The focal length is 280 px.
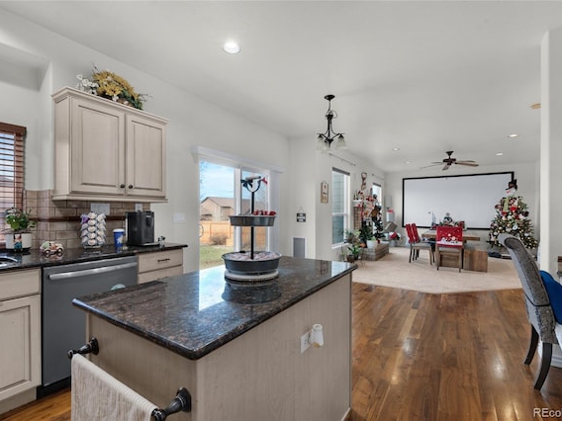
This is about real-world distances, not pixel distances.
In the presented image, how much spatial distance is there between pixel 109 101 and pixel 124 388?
93.4 inches

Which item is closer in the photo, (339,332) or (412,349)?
(339,332)

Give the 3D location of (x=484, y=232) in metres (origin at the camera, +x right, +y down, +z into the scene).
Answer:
(6.31, 0.69, 8.82)

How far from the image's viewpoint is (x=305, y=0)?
1.97m

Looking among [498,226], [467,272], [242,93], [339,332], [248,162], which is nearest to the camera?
[339,332]

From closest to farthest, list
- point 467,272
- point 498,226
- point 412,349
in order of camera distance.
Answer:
1. point 412,349
2. point 467,272
3. point 498,226

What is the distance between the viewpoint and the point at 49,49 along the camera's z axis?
230 cm

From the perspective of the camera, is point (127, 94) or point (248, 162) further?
point (248, 162)

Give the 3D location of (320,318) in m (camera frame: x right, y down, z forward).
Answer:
(0.19, 0.54, 1.42)

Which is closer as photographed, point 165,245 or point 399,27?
point 399,27

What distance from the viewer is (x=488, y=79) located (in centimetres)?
311

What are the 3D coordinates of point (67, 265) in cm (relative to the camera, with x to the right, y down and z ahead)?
(-145, 37, 193)

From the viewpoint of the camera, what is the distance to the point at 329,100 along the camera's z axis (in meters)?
3.66

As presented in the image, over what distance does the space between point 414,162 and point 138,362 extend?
28.4 feet

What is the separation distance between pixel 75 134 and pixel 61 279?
112 cm

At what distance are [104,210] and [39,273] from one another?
955 mm

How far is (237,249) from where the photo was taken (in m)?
4.27

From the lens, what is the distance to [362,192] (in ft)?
25.3

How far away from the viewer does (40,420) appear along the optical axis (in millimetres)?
1701

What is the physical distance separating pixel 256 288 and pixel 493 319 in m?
3.39

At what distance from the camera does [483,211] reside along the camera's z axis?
8.77 m

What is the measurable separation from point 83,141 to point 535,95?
4963mm

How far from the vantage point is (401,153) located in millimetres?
7016
